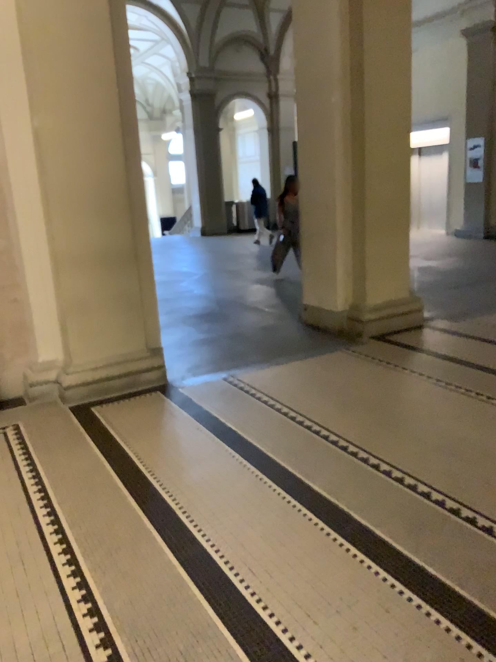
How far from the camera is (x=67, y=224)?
365cm

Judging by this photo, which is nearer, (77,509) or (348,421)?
(77,509)

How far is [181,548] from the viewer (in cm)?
218

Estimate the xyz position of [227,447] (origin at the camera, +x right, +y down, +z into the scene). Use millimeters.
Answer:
(-118, 642, 3021)

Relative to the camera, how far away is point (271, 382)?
400cm

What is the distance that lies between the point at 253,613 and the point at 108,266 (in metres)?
2.67

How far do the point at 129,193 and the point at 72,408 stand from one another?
156cm

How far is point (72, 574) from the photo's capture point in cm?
208

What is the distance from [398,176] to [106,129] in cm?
260

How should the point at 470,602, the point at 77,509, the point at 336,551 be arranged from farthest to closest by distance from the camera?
the point at 77,509 → the point at 336,551 → the point at 470,602

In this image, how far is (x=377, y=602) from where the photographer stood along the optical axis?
1.84 m

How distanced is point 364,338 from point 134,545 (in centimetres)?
313

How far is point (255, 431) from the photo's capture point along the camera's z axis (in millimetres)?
3201

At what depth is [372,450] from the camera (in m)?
2.88

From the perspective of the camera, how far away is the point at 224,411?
3.54 meters

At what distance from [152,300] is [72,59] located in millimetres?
1679

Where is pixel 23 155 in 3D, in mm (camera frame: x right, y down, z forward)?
(-1494, -1149, 3678)

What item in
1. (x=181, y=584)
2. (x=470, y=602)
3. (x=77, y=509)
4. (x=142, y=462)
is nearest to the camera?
(x=470, y=602)

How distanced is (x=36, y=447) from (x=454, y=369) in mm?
2836

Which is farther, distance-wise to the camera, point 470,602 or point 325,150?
point 325,150

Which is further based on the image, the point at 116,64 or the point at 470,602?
the point at 116,64

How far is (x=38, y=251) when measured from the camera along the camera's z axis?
3.81 metres

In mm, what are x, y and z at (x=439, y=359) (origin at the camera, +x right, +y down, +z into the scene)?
(1446, 231, 4227)
